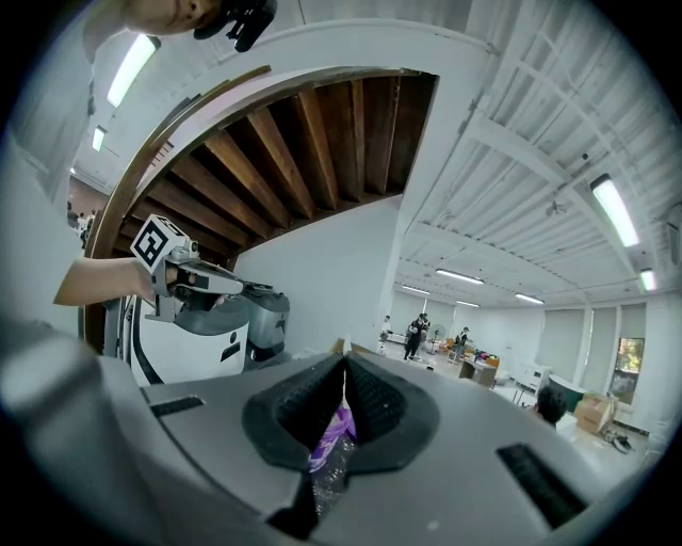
What's the camera depth reading for point (310, 278)?
(a) 3.04 m
(b) 1.64 m
(b) 1.64 m

What's farther from the viewpoint: point (359, 263) or point (255, 286)?
(a) point (255, 286)
(b) point (359, 263)
(b) point (359, 263)

Report the depth value at point (268, 250).
(a) 16.44 m
(b) 3.64 m
(c) 7.74 m
(d) 1.71 m
(d) 1.71 m

Tell me the distance from the camera to point (327, 282).
(a) 14.29 m
(b) 1.63 m
(c) 3.36 m
(d) 6.93 m
(b) 1.63 m

Which would the camera see as farther away: point (334, 244) or point (273, 362)?
(a) point (273, 362)
(b) point (334, 244)
(b) point (334, 244)

Distance of point (268, 250) relative to point (255, 286)?
(a) 0.68 m
(b) 0.33 m
(a) 0.68 m

